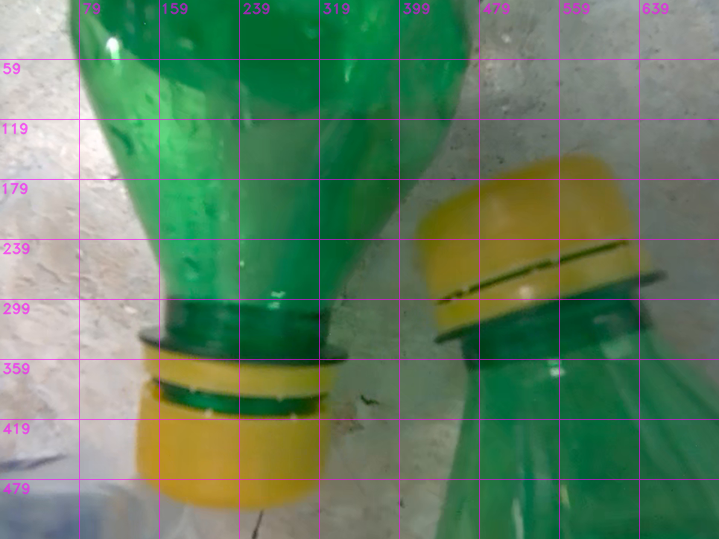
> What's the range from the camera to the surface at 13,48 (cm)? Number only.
11.7
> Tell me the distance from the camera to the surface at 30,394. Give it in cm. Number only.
10.4
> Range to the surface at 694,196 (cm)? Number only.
11.5
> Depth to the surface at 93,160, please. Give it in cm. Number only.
11.3
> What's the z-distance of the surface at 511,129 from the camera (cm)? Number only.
11.7
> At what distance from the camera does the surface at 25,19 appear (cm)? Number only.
11.9
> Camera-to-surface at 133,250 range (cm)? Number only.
11.0
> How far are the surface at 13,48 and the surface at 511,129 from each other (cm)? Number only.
12.2
